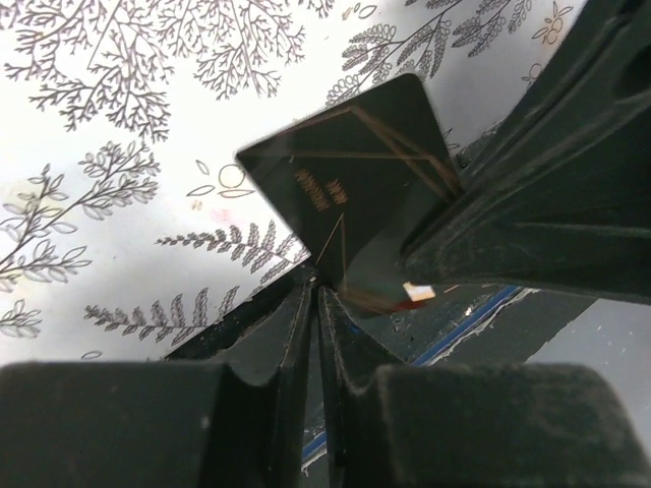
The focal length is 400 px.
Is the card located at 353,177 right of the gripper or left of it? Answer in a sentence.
With the gripper as reference, the card located at 353,177 sits to the right.

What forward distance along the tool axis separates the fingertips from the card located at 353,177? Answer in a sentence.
The approach-axis offset between the TCP and the card located at 353,177 is 1.4 cm.

